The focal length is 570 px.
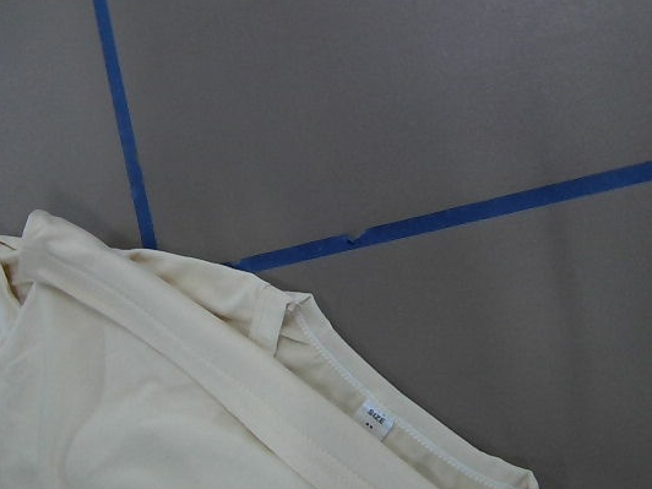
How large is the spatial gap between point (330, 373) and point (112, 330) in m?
0.144

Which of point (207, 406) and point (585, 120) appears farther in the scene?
point (207, 406)

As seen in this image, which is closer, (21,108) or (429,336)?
(429,336)

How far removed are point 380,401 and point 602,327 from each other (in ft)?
0.403

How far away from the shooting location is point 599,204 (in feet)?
0.944

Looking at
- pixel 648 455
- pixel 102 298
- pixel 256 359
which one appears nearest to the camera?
pixel 648 455

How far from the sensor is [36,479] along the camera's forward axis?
1.223ft

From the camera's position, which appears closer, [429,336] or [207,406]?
[429,336]

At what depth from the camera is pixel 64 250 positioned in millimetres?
364

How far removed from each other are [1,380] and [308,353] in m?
0.213

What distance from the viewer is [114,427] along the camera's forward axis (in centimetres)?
35.8

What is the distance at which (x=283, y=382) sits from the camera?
0.325 meters

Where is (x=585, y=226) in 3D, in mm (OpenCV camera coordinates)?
(134, -10, 289)

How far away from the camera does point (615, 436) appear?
28.3 centimetres

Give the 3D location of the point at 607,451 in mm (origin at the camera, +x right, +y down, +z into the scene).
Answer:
(143, 105, 284)

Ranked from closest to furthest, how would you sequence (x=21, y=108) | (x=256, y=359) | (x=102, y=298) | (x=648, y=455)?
(x=648, y=455) < (x=256, y=359) < (x=102, y=298) < (x=21, y=108)

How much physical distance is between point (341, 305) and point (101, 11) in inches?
9.83

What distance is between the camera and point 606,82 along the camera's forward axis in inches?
11.29

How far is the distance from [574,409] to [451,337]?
71mm

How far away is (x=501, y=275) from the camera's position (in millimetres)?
298

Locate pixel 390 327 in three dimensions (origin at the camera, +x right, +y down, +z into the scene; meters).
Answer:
(0.036, 0.046, 0.312)

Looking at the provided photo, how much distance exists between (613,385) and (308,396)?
0.161 meters

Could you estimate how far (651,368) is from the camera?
279 mm
